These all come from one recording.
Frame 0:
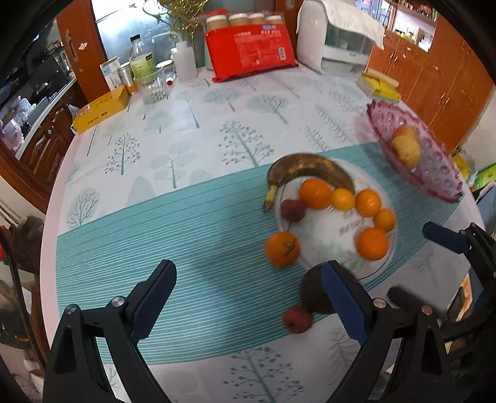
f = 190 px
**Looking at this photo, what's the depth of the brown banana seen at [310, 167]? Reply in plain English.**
In this image, the depth of the brown banana seen at [310, 167] is roughly 0.257 m.

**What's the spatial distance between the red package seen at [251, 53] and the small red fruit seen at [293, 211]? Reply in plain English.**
A string stretched from the red package seen at [251, 53] to the small red fruit seen at [293, 211] would measure 0.459 m.

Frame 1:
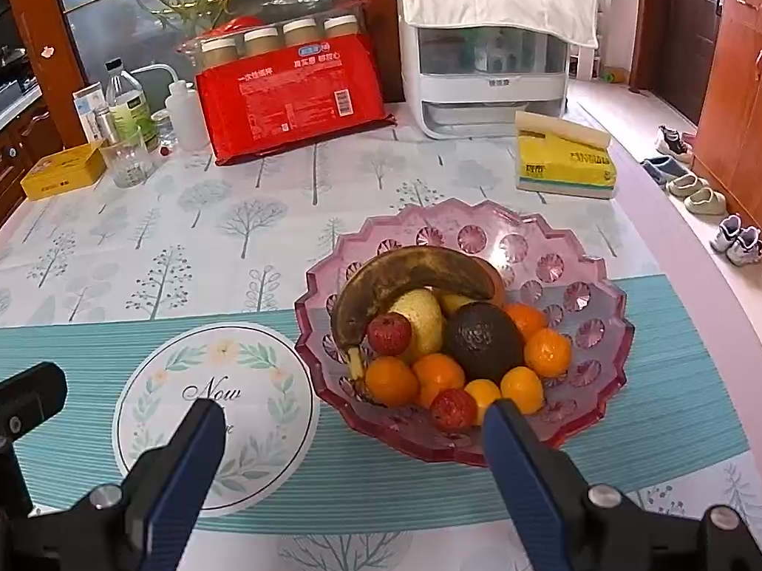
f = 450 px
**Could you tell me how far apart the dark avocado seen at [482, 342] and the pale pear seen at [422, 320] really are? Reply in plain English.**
Between the dark avocado seen at [482, 342] and the pale pear seen at [422, 320], the distance is 0.049 m.

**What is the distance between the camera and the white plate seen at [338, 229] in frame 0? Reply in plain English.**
The distance from the camera to the white plate seen at [338, 229] in frame 0 is 0.237 m.

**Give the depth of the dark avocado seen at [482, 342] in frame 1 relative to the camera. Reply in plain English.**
The estimated depth of the dark avocado seen at [482, 342] in frame 1 from the camera is 0.330 m.

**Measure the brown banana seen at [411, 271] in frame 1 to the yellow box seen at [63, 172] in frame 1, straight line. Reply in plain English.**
The distance separating the brown banana seen at [411, 271] in frame 1 and the yellow box seen at [63, 172] in frame 1 is roughly 0.737 m.

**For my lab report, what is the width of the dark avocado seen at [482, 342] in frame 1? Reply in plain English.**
The dark avocado seen at [482, 342] in frame 1 is approximately 0.053 m in width.

